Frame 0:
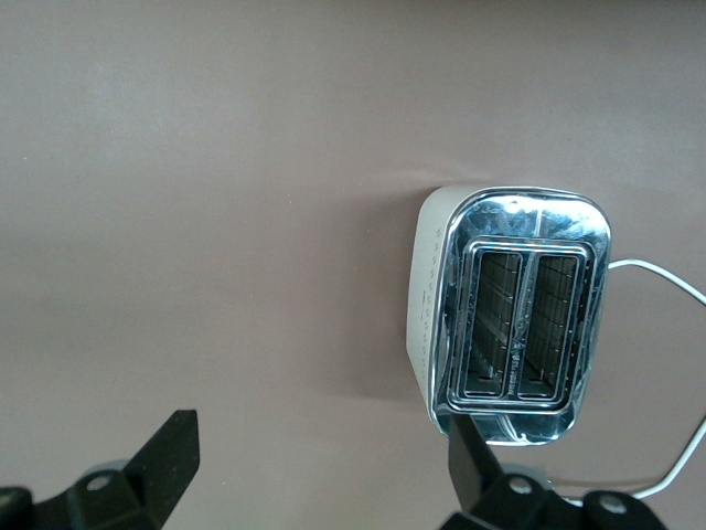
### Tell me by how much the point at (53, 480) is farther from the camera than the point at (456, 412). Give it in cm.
20.4

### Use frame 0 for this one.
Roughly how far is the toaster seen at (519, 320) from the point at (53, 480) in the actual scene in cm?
68.0

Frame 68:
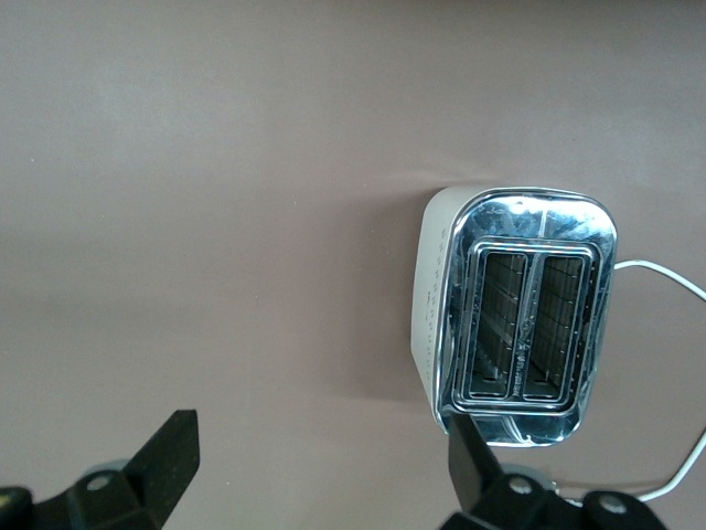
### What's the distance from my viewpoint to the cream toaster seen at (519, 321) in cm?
39.2

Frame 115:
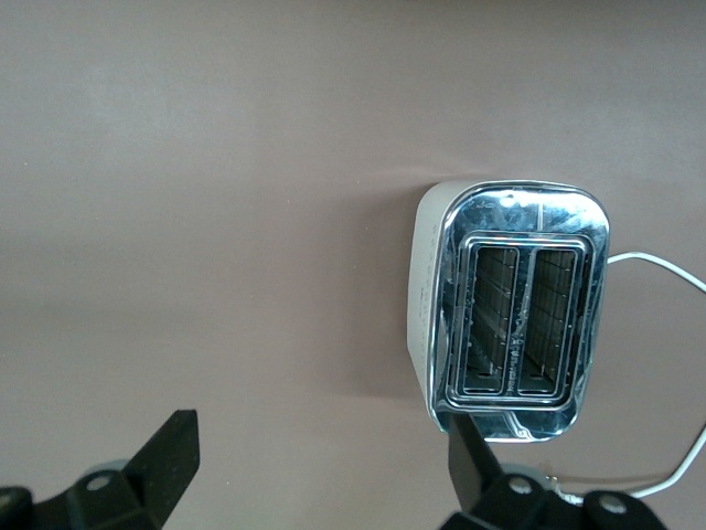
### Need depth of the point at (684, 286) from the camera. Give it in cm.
56.7

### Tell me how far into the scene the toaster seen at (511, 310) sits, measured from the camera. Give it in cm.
38.9

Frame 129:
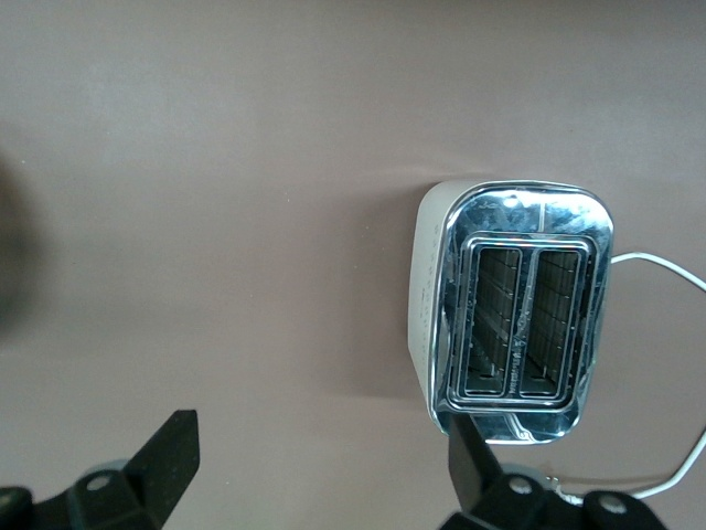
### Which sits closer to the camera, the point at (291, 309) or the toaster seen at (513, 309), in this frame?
toaster seen at (513, 309)

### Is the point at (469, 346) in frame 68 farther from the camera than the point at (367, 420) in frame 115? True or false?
false

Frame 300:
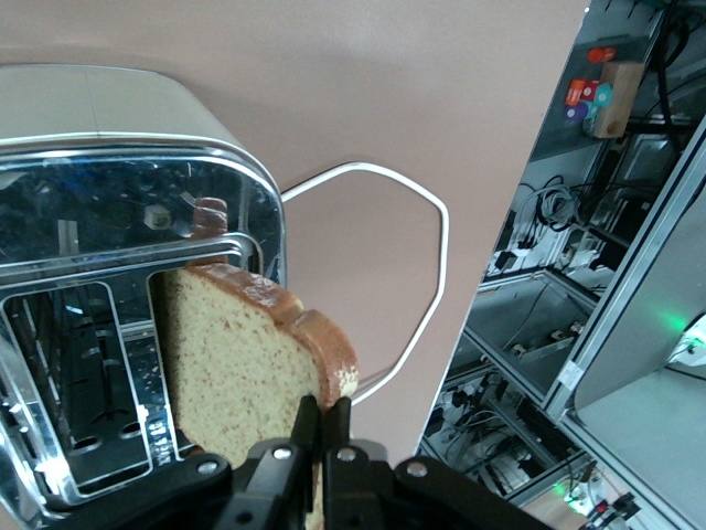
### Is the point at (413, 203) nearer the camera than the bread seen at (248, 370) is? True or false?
false

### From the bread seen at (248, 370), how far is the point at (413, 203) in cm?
36.2

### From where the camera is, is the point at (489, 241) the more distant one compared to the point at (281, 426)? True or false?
true

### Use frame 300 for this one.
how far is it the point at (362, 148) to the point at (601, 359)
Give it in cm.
106.4

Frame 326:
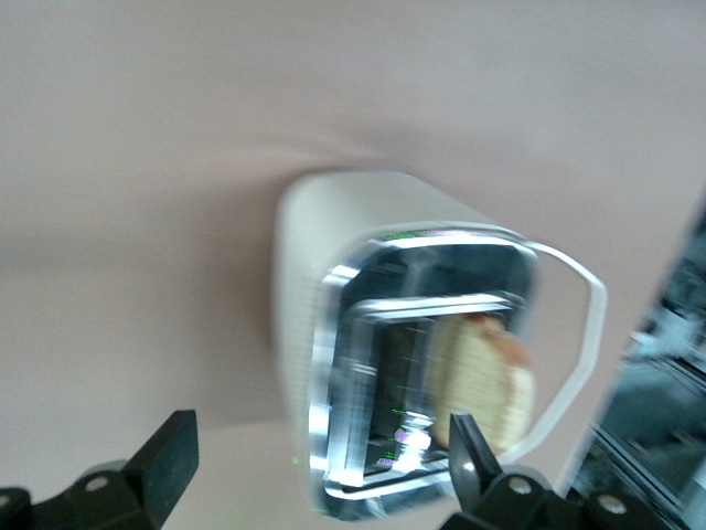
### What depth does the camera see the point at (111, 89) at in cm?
32.1

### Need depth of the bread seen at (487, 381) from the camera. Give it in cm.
27.6

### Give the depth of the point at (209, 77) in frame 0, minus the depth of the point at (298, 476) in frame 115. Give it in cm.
-11.5

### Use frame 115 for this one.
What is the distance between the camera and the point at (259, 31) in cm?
49.8

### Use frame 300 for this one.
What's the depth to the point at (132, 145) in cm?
16.3

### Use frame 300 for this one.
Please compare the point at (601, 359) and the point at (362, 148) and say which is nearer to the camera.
point at (362, 148)

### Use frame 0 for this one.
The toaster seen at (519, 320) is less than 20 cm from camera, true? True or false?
false

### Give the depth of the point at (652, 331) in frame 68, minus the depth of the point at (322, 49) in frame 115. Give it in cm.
8.1

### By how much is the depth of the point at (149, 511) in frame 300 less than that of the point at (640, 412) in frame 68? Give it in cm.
51.5

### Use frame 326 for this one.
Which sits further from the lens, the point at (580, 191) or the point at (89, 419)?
point at (580, 191)

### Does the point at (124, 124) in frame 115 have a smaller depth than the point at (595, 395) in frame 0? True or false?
true

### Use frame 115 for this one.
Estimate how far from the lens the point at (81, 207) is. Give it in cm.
53.8

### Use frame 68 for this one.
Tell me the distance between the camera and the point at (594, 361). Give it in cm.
40.0

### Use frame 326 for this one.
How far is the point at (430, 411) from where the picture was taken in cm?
31.4

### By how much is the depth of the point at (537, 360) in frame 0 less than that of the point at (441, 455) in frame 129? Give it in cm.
17.5

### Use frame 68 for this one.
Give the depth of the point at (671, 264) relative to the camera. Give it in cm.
56.5

